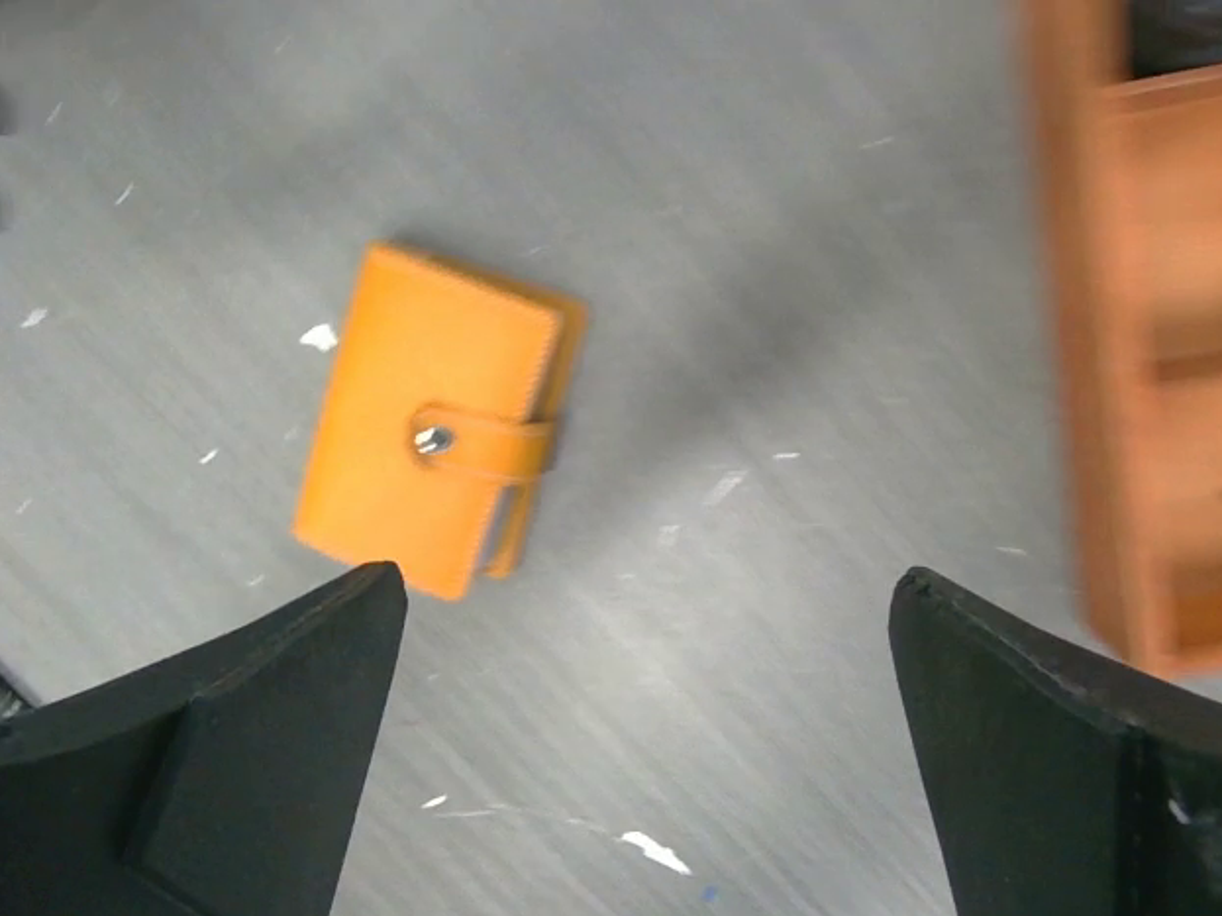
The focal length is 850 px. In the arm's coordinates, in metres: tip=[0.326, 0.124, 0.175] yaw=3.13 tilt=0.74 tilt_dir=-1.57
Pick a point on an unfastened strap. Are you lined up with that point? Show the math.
Unfastened strap: at (503, 450)
Spot straight below the gripper: (653, 470)
Gap right in the image: about -0.049 m
Gap up in the image: about 0.010 m
Image right, in the arm's axes = (cos(yaw), sin(yaw)) = (cos(3.13), sin(3.13)) = (-1.000, 0.012)
Image up, in the arm's axes = (-sin(yaw), cos(yaw)) = (-0.012, -1.000)
Move = gap right * image right + gap up * image up = -0.049 * (-1.000, 0.012) + 0.010 * (-0.012, -1.000) = (0.049, -0.011) m
Goal = tip + move = (0.326, 0.124) + (0.049, -0.011) = (0.375, 0.113) m
Distance to move = sqrt(0.049^2 + (-0.011)^2) = 0.050 m
Lined up (within 0.02 m)? 0.050 >= 0.02, so no
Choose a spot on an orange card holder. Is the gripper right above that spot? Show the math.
Orange card holder: at (461, 338)
Spot straight below the gripper: (653, 470)
Gap right in the image: about -0.061 m
Gap up in the image: about 0.047 m
Image right, in the arm's axes = (cos(yaw), sin(yaw)) = (cos(3.13), sin(3.13)) = (-1.000, 0.012)
Image up, in the arm's axes = (-sin(yaw), cos(yaw)) = (-0.012, -1.000)
Move = gap right * image right + gap up * image up = -0.061 * (-1.000, 0.012) + 0.047 * (-0.012, -1.000) = (0.060, -0.048) m
Goal = tip + move = (0.326, 0.124) + (0.060, -0.048) = (0.386, 0.076) m
Distance to move = sqrt(0.060^2 + (-0.048)^2) = 0.077 m
Lined up (within 0.02 m)? 0.077 >= 0.02, so no
